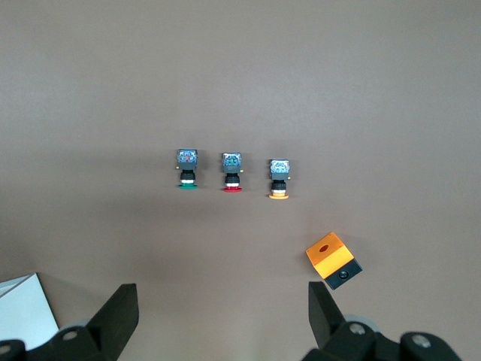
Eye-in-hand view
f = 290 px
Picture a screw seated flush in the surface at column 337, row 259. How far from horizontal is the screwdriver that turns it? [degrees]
82
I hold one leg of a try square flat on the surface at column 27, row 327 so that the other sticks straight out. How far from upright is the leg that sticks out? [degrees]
88
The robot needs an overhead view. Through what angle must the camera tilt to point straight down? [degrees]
10
